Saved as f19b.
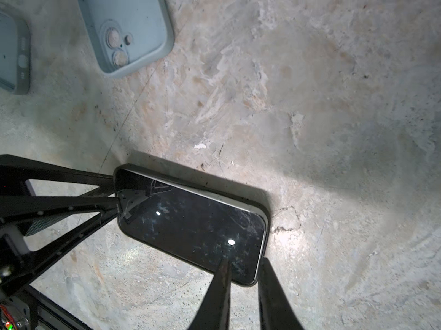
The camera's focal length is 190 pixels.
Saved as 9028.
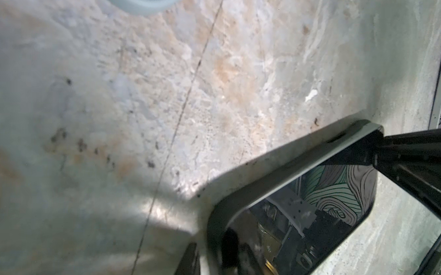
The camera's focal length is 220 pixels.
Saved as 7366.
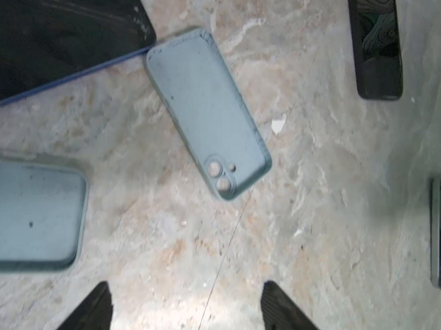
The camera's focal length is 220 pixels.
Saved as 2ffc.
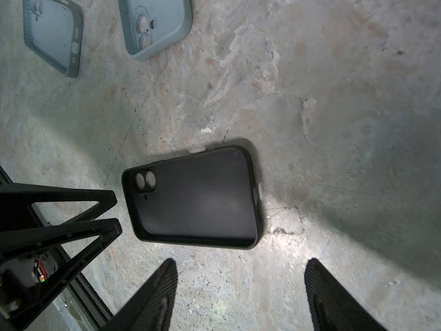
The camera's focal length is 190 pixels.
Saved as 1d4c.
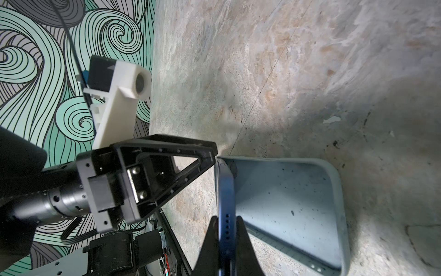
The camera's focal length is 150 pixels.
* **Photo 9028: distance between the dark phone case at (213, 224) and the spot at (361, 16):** 148 mm
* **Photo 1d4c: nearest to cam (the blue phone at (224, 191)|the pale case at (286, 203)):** The blue phone
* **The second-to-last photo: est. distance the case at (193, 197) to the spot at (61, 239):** 96 mm
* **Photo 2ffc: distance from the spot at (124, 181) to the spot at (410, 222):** 237 mm
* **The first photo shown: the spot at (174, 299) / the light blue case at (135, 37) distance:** 244 mm
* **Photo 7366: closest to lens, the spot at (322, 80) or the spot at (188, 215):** The spot at (188, 215)
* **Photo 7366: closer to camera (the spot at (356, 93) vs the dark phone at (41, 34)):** The dark phone at (41, 34)
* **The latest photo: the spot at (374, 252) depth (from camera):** 95 mm
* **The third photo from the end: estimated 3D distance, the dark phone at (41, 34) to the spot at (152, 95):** 94 mm
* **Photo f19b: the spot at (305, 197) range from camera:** 136 mm
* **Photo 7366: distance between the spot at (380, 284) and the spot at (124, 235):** 324 mm
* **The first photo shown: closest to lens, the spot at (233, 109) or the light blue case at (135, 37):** The spot at (233, 109)
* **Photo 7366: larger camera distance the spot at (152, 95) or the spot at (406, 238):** The spot at (406, 238)
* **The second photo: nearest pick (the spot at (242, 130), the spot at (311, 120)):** The spot at (242, 130)
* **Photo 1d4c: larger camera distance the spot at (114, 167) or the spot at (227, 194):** The spot at (114, 167)
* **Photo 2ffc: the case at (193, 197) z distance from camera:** 171 mm
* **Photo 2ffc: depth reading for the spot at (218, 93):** 146 mm
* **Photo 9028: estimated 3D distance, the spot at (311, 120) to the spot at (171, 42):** 92 mm
